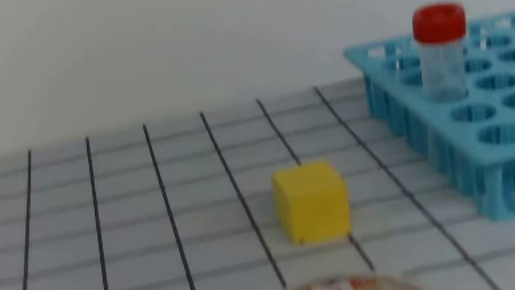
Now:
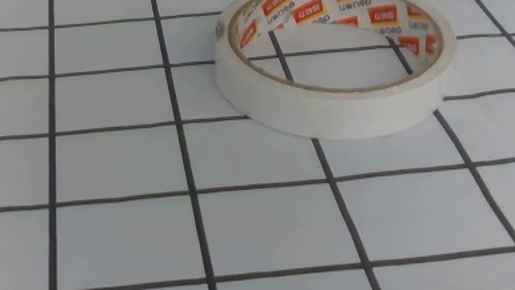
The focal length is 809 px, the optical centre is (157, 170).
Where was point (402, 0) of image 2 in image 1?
[410, 287]
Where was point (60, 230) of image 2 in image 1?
out of view
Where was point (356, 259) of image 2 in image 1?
out of view
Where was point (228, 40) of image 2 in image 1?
out of view
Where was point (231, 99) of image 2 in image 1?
out of view
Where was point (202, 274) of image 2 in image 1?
out of view
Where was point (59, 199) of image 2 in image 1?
out of view
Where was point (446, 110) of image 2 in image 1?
out of view
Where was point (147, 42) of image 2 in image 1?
out of view
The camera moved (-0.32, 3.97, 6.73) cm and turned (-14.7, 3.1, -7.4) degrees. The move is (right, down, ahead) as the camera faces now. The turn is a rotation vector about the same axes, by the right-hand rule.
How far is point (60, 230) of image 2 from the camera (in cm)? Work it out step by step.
Same point in image 1: out of view, so can't triangulate
Depth by eye ≈ 27.9 cm
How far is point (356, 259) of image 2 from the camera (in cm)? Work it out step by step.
Same point in image 1: out of view, so can't triangulate
Depth by eye ≈ 26.4 cm
